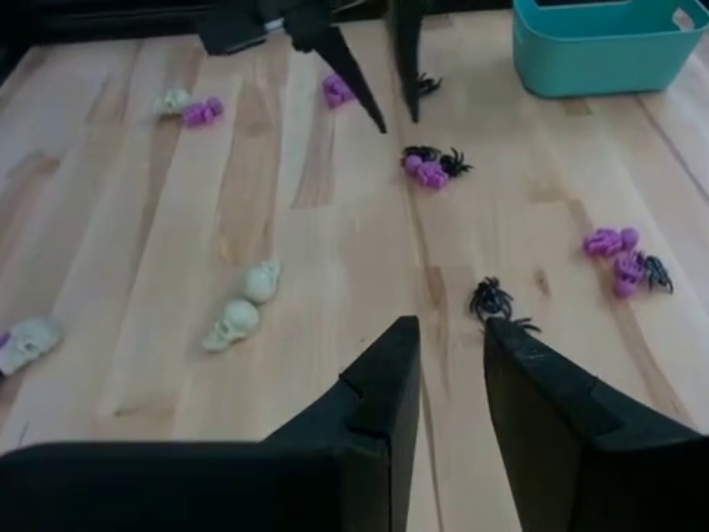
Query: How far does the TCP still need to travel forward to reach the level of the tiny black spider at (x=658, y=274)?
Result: Roughly 17.8 cm ahead of the tips.
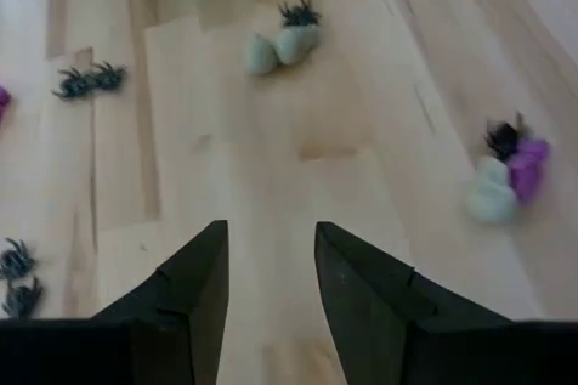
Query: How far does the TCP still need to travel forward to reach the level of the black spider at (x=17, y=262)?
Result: Roughly 11.2 cm ahead of the tips.
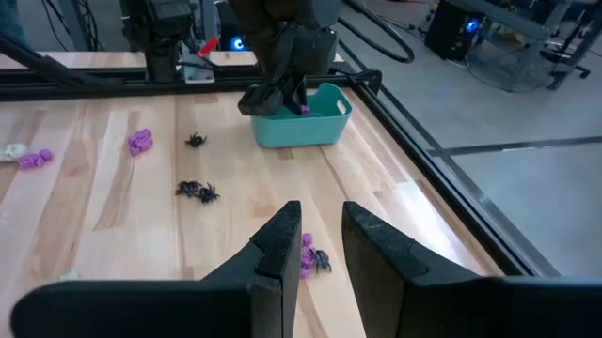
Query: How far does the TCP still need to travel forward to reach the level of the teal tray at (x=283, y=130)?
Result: Roughly 33.1 cm ahead of the tips.
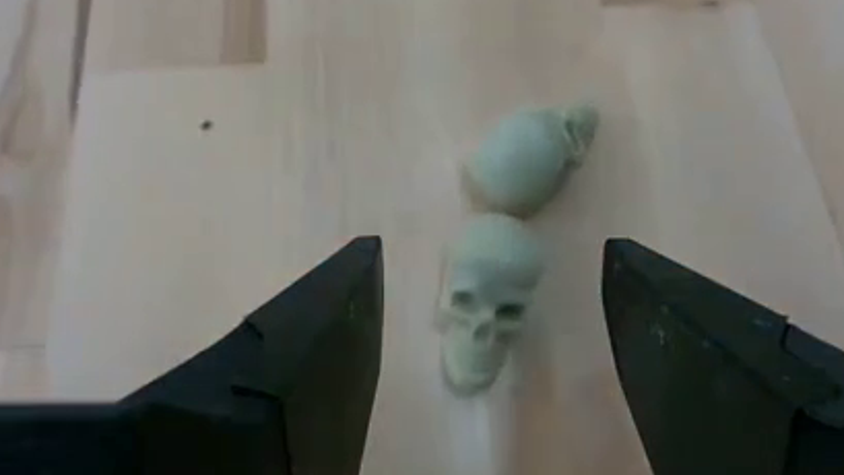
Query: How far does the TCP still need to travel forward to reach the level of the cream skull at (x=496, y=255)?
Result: Roughly 2.3 cm ahead of the tips.
